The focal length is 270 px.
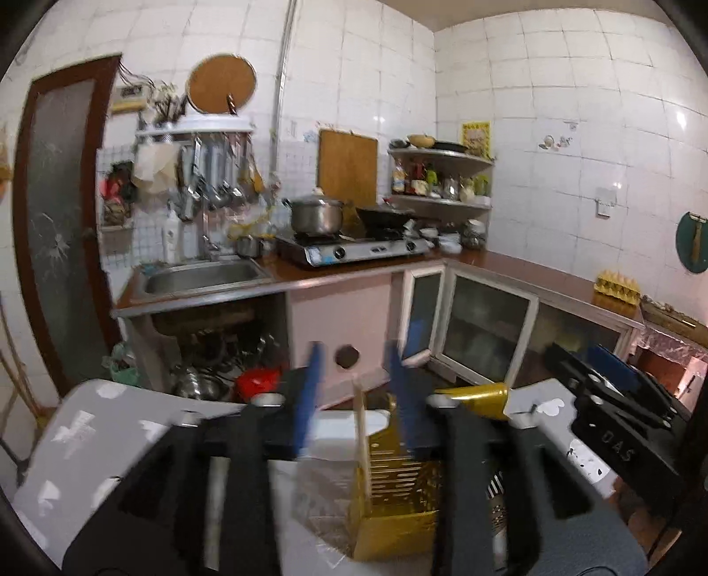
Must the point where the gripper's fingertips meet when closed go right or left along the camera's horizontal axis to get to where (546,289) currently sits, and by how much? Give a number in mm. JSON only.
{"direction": "right", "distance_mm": 857}

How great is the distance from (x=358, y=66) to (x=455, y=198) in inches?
44.00

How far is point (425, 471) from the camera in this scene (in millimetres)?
202

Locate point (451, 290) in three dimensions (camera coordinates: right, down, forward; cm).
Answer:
(53.7, 4.7, 144.6)

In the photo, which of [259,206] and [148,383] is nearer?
[148,383]

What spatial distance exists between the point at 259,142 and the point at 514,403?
147.7 centimetres

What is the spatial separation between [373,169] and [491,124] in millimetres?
965

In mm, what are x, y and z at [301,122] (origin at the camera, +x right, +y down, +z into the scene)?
(-294, -889, 1326)

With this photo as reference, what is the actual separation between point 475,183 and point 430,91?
914mm

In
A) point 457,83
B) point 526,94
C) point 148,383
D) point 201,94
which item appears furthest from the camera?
point 457,83

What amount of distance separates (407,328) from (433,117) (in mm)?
1718

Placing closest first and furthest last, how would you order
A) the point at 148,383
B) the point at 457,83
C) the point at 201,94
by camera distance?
the point at 148,383 < the point at 201,94 < the point at 457,83

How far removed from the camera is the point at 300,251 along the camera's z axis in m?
1.066

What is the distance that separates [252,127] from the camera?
1.120 metres

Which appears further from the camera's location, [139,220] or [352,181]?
[352,181]

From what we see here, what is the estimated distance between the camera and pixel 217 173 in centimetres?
111.6

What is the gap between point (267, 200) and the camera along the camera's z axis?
1332 millimetres

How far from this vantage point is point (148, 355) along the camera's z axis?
76.2 centimetres

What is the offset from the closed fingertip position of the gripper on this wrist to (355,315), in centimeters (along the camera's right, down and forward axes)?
(0.6, 11.6, 110.3)

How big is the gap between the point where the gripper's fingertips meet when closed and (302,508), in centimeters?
22.9

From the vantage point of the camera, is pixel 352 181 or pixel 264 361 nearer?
pixel 264 361

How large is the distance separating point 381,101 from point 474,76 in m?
0.825

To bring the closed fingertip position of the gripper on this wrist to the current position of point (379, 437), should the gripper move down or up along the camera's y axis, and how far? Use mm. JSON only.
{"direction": "down", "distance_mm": 87}

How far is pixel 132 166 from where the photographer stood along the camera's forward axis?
0.823 meters

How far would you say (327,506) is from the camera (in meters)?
0.220

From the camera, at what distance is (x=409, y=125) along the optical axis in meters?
1.780

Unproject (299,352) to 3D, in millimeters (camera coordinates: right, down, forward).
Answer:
(-220, 282, 1071)
